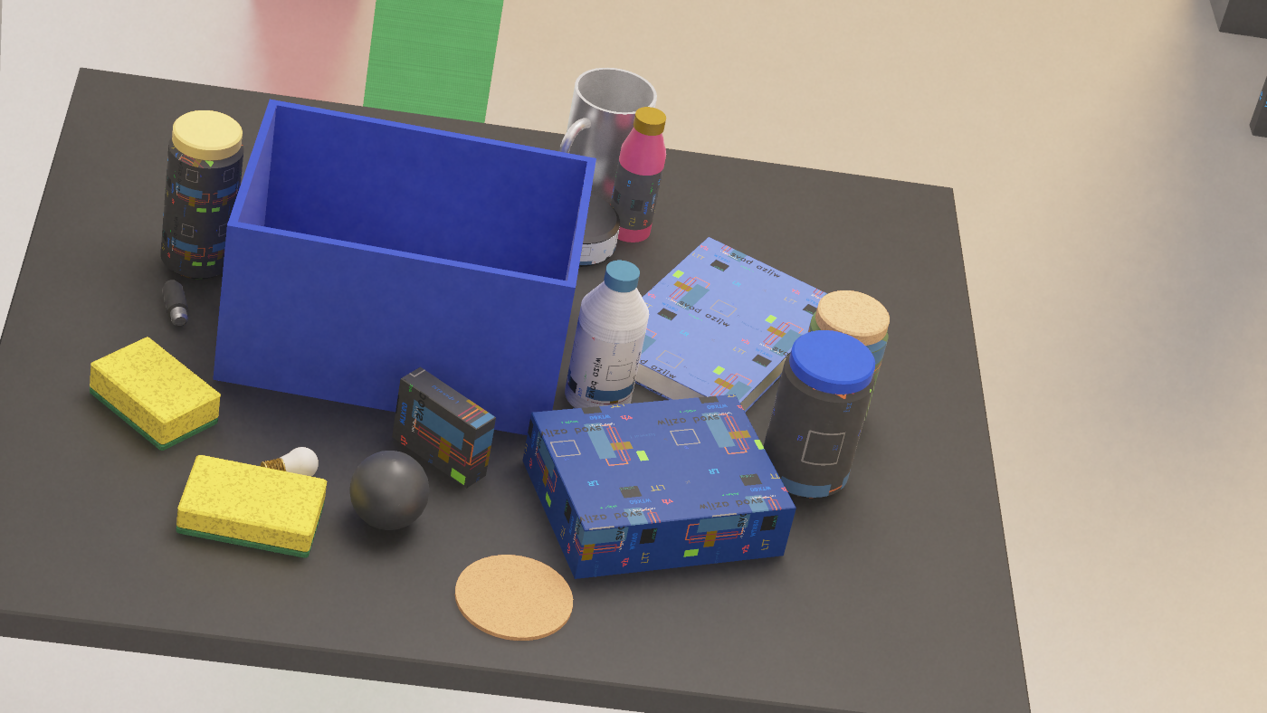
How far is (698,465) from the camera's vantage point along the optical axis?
2.420m

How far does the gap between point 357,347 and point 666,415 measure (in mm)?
276

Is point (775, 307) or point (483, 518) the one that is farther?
point (775, 307)

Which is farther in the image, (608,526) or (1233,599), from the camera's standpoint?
(1233,599)

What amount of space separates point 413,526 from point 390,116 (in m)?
0.616

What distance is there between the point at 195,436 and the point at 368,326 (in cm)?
17.7

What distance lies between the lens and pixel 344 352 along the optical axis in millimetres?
2463

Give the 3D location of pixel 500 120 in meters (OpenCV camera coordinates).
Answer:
(-0.213, -0.377, 4.504)

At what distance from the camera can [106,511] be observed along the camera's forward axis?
7.673 ft

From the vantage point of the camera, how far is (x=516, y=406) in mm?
2485

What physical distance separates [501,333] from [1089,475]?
5.862 feet

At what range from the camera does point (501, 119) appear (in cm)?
450.7

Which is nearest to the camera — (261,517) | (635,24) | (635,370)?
(261,517)

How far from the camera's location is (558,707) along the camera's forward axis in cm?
350.5

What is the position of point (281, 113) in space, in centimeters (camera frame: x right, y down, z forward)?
(-31.8, -22.0, 254.7)

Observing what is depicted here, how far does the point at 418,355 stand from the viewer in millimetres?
2458

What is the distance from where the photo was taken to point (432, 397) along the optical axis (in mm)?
2416
